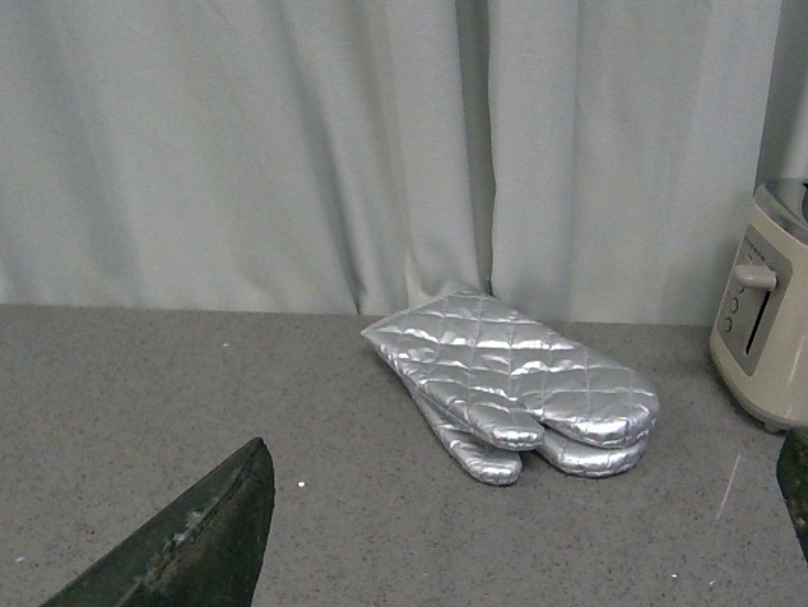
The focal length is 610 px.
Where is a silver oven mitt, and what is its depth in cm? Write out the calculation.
Location: (490, 377)
Edge pixels: (369, 327), (632, 464)
Size in the image = sqrt((632 - 369)**2 + (464 - 327)**2) = 297 px
Physical size ~ 27.8 cm
Depth = focal length * physical size / size in the image = 610 * 27.8 / 297 = 57.1 cm
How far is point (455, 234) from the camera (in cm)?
63.0
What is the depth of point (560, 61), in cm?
52.1
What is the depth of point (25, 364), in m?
0.588
